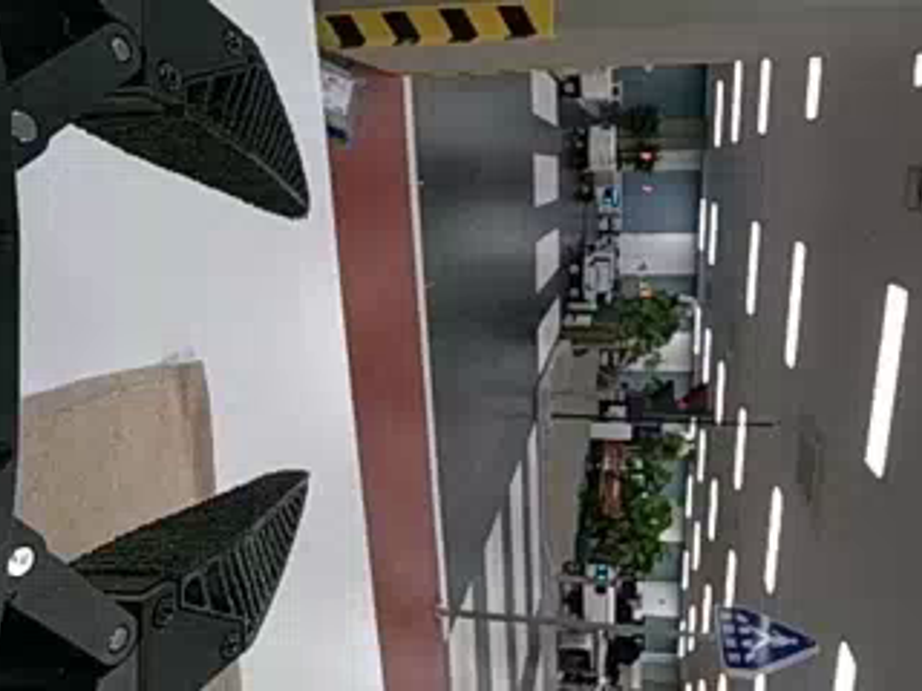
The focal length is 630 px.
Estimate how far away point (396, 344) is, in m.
3.014
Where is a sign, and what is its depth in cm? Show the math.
Position in the image: (764, 646)
Endpoints: (721, 643), (813, 643)
Size in pixels = 813 − 721 = 92 px
Real size ≈ 46.3 cm
Distance from the camera = focal length × real size / size in pixels = 630 × 46.3 / 92 = 317.1 cm
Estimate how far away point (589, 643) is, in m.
8.055
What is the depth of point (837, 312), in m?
5.069
